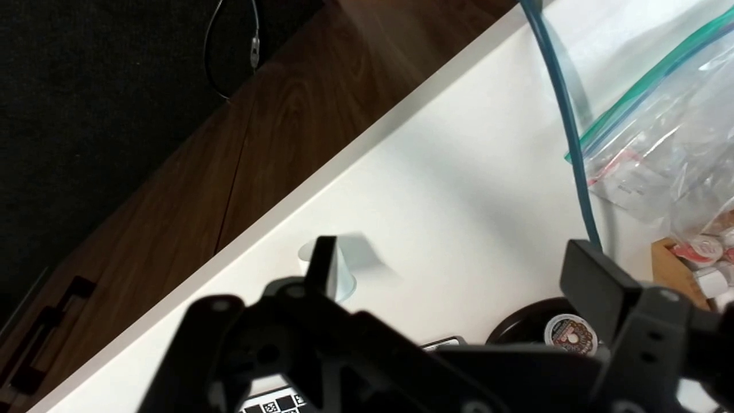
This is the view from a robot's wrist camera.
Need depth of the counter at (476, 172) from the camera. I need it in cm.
approx. 36.5 cm
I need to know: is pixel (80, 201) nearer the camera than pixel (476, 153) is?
no
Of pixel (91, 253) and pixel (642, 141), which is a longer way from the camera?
pixel (91, 253)
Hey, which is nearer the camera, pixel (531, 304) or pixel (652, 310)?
pixel (652, 310)
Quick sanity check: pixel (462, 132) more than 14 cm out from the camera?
yes
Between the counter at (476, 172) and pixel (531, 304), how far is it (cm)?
approx. 20.8 cm
